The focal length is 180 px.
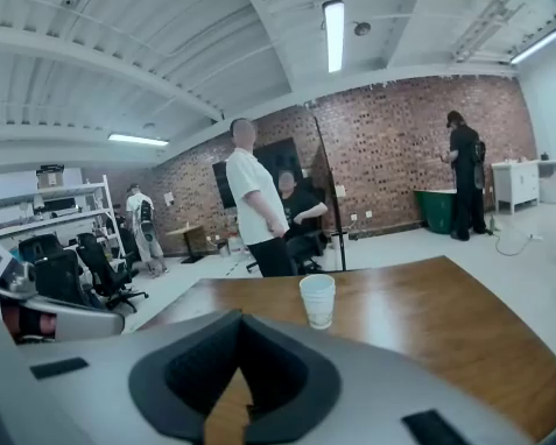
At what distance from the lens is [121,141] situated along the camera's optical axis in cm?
237.5

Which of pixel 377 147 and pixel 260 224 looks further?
pixel 377 147

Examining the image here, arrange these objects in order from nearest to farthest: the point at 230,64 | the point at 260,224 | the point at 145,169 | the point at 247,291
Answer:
1. the point at 247,291
2. the point at 260,224
3. the point at 230,64
4. the point at 145,169

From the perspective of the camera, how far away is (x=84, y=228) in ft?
7.134

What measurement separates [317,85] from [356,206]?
2.136 metres

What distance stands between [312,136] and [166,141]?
264.2 centimetres

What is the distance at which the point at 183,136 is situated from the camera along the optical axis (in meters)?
3.262

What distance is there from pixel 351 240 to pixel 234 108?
320.5cm

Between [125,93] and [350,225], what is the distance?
3.951 metres

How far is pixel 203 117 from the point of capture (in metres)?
2.984

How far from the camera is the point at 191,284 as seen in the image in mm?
2337

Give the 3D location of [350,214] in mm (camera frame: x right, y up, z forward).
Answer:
(1200, 120, 2906)

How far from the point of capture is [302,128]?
9.182 feet

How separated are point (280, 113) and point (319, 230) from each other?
2.297 m

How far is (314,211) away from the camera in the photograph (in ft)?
5.393

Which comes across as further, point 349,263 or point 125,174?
point 125,174

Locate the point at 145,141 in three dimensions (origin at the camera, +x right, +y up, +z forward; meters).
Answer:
(-2.201, 1.404, 2.268)

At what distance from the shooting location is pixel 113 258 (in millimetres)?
2188

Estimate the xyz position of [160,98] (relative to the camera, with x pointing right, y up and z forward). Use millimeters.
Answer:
(-1696, 1917, 1921)

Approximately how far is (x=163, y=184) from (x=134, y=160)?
3.081 ft

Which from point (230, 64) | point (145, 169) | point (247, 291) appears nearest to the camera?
point (247, 291)

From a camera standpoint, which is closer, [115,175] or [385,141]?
[385,141]

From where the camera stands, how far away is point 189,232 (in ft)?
12.136
